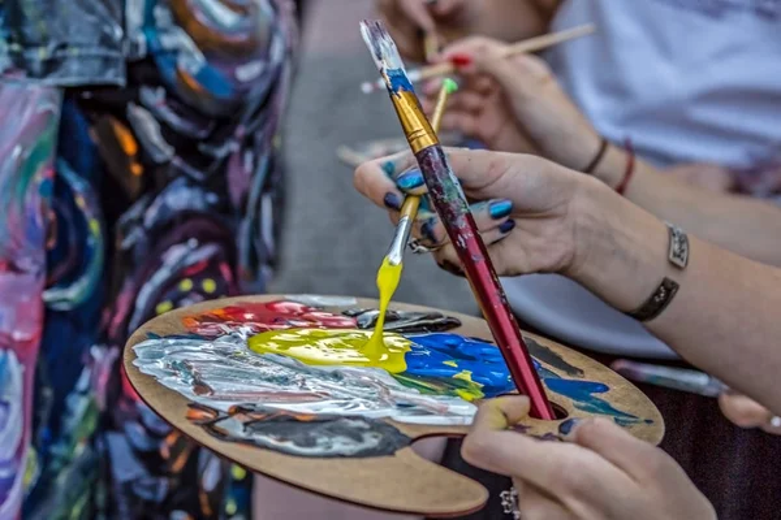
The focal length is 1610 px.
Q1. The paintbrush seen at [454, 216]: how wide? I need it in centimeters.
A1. 1.3

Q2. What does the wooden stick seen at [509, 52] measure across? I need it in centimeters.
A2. 0.5

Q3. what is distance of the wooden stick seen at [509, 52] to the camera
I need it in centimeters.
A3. 105.0

